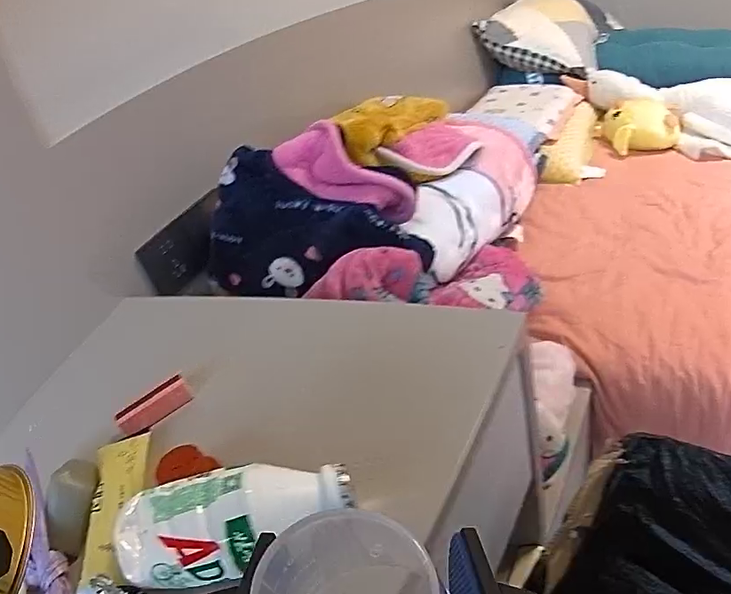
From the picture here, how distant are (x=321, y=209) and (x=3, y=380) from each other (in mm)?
410

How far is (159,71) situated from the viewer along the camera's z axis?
2.195ft

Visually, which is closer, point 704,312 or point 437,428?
point 437,428

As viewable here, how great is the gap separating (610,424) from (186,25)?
0.850 meters

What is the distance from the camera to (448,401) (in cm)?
33.4

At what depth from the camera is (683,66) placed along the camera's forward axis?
1365mm

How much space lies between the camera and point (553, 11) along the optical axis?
1605mm

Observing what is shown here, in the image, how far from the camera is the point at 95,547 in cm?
28.3

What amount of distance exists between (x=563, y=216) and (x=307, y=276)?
63.4 cm

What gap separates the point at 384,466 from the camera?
1.004 ft

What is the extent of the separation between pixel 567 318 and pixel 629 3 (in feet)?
7.372

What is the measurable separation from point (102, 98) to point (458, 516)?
2.046 feet

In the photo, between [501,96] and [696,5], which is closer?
[501,96]

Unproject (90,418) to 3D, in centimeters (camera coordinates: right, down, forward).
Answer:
(-25.5, 10.2, 44.8)

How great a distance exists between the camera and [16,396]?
514 mm

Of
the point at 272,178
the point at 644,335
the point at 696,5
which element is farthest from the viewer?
the point at 696,5

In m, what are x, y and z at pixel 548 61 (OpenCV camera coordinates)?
(0.560, -0.769, 1.548)

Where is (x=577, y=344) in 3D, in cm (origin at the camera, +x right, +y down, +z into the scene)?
(30.5, 6.0, 74.3)

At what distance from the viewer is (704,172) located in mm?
1070

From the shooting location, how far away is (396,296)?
584 millimetres

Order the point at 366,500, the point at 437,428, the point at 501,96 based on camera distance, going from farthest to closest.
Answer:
the point at 501,96
the point at 437,428
the point at 366,500

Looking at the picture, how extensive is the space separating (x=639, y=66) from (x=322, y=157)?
53.06 inches

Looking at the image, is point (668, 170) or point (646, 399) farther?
point (668, 170)
